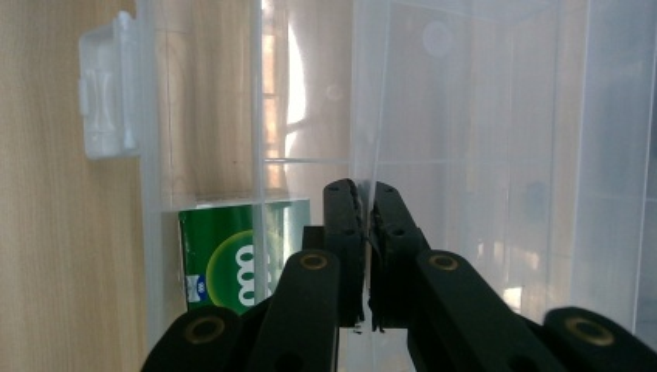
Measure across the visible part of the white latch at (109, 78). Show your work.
True span: about 6.5 cm
Endpoints: (109, 25), (109, 157)
Apparent span = 157 - 25 = 132 px
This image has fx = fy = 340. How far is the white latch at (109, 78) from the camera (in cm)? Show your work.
Depth = focal length * true span / apparent span = 340 * 6.5 / 132 = 16.7 cm
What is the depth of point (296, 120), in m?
0.25
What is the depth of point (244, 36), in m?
0.26
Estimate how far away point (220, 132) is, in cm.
25.3
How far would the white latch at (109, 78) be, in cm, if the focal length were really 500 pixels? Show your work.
Depth = focal length * true span / apparent span = 500 * 6.5 / 132 = 24.6 cm
